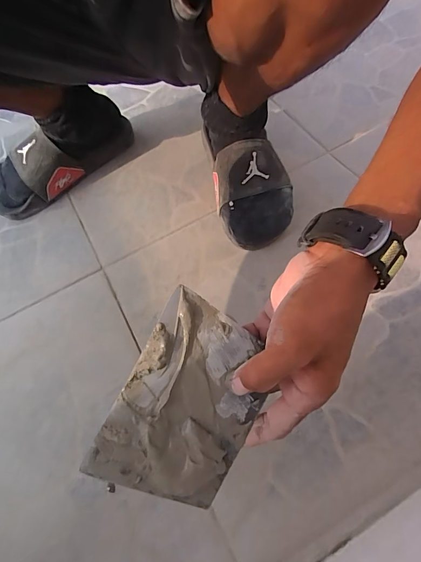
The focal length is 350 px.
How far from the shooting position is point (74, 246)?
540 mm

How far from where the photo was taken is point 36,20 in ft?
1.182

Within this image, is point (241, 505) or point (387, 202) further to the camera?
point (241, 505)

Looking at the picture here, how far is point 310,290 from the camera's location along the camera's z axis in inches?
8.42

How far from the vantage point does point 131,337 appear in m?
0.453

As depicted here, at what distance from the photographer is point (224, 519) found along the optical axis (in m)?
0.339

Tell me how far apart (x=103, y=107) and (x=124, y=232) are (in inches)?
8.12

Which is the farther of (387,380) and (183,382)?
(387,380)

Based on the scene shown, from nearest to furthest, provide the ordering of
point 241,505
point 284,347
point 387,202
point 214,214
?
point 284,347 < point 387,202 < point 241,505 < point 214,214

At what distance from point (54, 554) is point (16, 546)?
1.63 inches

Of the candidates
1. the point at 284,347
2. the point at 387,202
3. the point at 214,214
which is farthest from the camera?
the point at 214,214

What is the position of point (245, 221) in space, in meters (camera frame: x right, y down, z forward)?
(0.046, -0.079, 0.469)

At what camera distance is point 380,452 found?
346 millimetres

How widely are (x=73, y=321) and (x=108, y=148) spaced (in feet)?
0.994

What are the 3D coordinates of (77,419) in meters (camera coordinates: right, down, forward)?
(-0.153, 0.160, 0.408)

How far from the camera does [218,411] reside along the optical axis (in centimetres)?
24.8

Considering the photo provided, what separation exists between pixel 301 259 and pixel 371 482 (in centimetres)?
24.3

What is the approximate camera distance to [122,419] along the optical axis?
24.0cm

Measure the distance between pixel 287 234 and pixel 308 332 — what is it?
0.311 meters

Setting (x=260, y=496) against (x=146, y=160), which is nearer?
(x=260, y=496)

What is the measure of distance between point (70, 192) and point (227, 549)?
1.746 feet

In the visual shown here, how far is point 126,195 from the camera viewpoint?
571 mm

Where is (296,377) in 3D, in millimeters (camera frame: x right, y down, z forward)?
(55, 62, 228)
